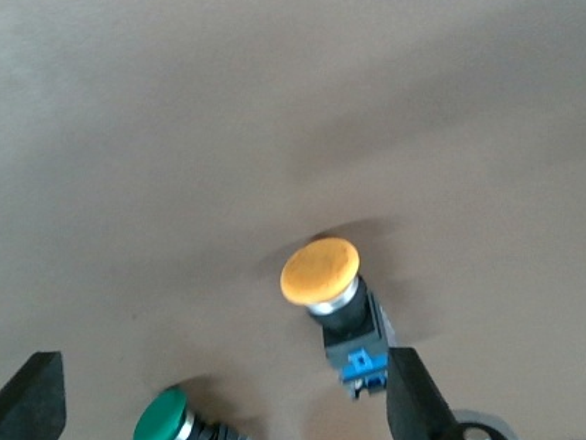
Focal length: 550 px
> Can the hand, opened 0.7 inches, get around the yellow cap at column 323, row 268?
No
